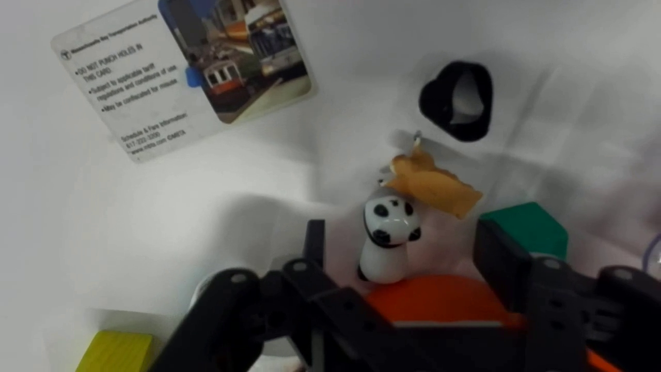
From the camera, how far is the surface at (483, 37), in centimetres? A rough figure will do.
Answer:
15 centimeters
Tell me the distance from the viewpoint to the surface at (190, 16). Use centimetres. A rough figure will do.
Answer:
14 centimeters
Is it the surface at (429, 267) or the surface at (80, 106) that's farther from the camera?
Answer:
the surface at (429, 267)
what's the real distance the surface at (83, 201) to the surface at (80, 106)
Use centimetres. A rough figure will do.
Answer:
5 centimeters
At what distance from the camera does the surface at (152, 105) appear, in centimetres? A rough figure will do.
Answer:
15 centimeters
